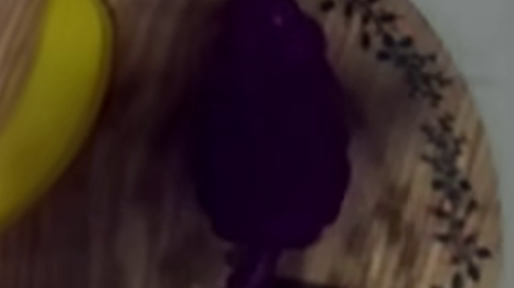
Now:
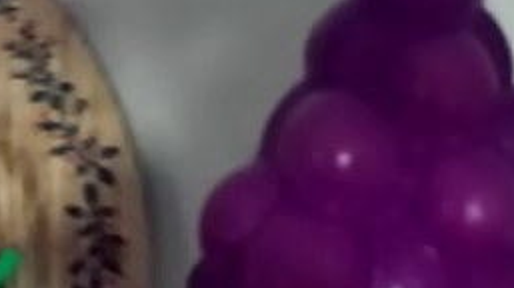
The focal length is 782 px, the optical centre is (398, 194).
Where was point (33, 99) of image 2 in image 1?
[433, 184]
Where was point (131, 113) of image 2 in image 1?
[503, 224]
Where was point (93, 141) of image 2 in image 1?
[472, 239]
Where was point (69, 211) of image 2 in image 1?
out of view
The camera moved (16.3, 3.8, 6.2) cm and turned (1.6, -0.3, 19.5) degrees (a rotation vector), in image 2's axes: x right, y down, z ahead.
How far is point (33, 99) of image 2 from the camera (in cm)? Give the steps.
Same point in image 1: (433, 184)
Lens distortion: too large to triangulate
Depth by eye ~ 28.6 cm
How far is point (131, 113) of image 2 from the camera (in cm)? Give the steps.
Same point in image 1: (503, 224)
Lens distortion: too large to triangulate
Depth by eye ~ 30.5 cm
